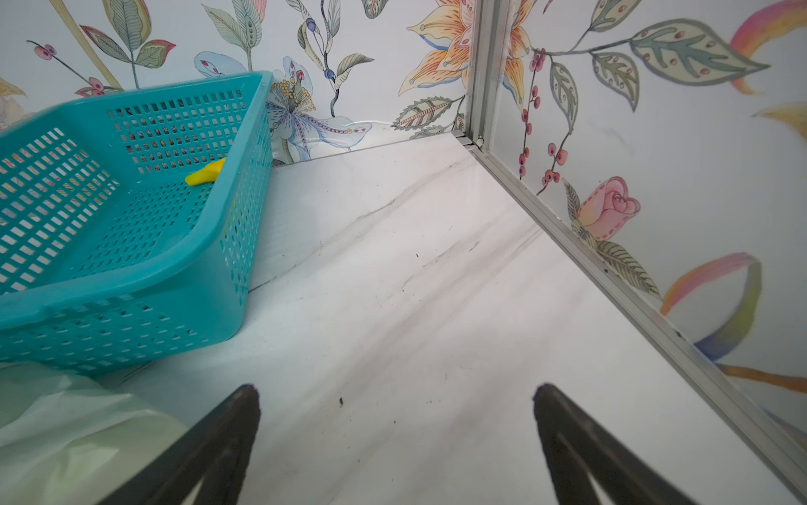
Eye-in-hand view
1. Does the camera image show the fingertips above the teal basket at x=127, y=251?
no
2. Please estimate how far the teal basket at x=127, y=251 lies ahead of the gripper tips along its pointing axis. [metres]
around 0.202 metres
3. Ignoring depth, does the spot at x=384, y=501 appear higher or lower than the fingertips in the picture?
lower
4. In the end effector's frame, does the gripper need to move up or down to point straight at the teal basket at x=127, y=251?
down
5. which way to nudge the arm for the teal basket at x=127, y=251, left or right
left
